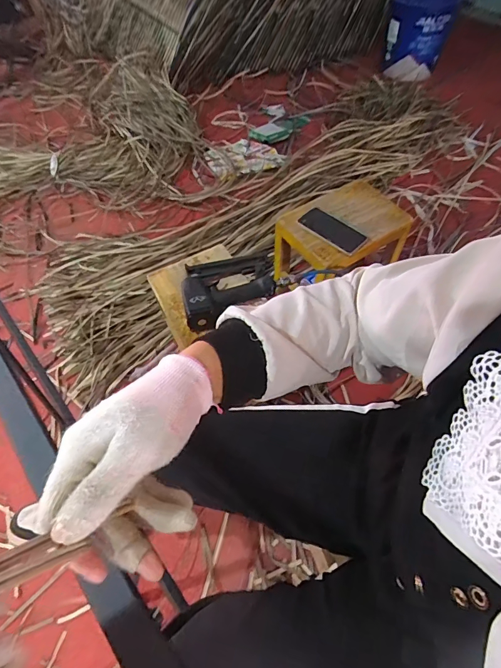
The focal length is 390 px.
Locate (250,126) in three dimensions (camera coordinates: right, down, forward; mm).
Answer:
(1, -912, 1719)

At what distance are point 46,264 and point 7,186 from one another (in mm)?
473

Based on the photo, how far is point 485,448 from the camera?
21.6cm

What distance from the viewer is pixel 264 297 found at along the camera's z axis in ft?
2.706

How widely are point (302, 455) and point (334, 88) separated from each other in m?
1.935

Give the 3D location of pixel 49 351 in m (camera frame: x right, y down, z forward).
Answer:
(-0.557, 0.049, 1.079)

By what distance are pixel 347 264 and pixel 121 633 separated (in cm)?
79.0

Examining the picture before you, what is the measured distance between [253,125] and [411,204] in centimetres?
82.4

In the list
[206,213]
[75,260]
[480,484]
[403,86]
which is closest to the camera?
[480,484]

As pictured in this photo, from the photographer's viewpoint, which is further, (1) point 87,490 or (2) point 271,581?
(2) point 271,581

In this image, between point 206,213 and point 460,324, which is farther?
point 206,213

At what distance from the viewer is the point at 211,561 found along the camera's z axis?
2.603 feet

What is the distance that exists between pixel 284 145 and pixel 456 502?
1.701 m

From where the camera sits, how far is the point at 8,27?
2.038 meters

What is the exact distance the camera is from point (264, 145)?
64.26 inches

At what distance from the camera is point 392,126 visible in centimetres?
151.4

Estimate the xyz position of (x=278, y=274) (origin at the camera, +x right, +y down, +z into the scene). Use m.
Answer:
(0.080, -0.166, 1.093)

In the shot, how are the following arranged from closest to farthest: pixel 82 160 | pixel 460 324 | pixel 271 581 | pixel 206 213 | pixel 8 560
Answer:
pixel 8 560 < pixel 460 324 < pixel 271 581 < pixel 206 213 < pixel 82 160

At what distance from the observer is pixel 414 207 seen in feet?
4.381

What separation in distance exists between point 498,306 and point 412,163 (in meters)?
1.455

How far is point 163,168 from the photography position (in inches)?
58.52

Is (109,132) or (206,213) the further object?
(109,132)

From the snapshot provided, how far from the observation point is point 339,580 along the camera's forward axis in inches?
19.40
